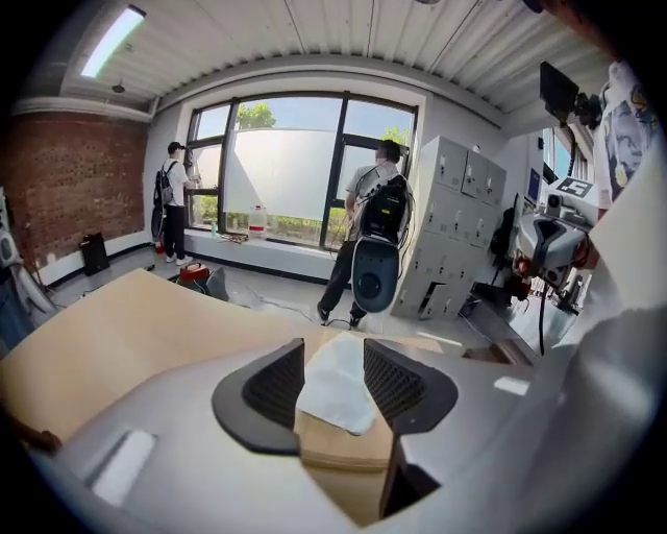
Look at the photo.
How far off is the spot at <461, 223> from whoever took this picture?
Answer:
4.1 feet
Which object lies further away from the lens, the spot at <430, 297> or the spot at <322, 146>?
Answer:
The spot at <322, 146>
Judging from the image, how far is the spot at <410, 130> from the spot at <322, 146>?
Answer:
3.9 feet
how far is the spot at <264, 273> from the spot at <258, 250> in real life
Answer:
1.1 feet
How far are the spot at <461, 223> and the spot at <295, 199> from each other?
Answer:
6.5 feet
